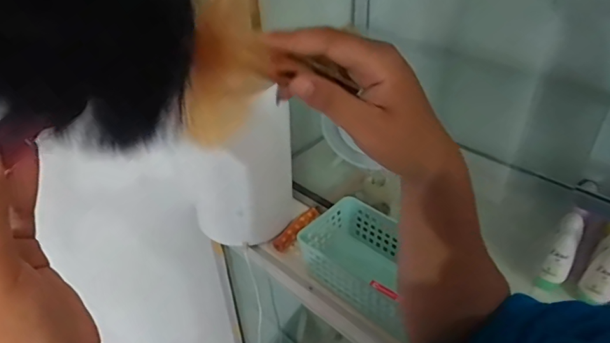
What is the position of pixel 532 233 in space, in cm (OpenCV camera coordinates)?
(36.5, 9.9, 69.6)

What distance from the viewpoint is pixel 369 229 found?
29.00 inches

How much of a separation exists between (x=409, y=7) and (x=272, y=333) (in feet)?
2.559

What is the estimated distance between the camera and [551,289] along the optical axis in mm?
656

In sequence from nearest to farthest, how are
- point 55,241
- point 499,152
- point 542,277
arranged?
1. point 542,277
2. point 55,241
3. point 499,152

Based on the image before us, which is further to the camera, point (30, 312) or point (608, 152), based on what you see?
point (608, 152)

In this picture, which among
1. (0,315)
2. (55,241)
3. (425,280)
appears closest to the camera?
(0,315)

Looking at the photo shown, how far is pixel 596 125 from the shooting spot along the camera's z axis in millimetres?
692

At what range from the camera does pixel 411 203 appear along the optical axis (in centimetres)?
34.0

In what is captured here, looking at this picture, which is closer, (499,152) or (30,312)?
(30,312)

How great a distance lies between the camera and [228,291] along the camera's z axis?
38.29 inches

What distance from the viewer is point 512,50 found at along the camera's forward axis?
0.922 meters

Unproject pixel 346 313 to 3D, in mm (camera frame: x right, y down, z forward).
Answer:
(63, 216, 658)

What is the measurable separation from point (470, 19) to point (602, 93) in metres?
0.325

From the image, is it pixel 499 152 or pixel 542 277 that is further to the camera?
pixel 499 152

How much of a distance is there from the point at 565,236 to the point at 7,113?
2.202 feet

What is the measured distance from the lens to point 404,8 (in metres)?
1.006

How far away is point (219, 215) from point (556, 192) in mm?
506

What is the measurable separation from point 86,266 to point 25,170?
673mm

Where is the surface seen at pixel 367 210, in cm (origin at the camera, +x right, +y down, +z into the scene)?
(10.4, 6.5, 72.3)

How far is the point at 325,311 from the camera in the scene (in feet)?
2.245

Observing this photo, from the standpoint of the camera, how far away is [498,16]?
83.6cm

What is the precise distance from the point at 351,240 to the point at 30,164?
0.598 m
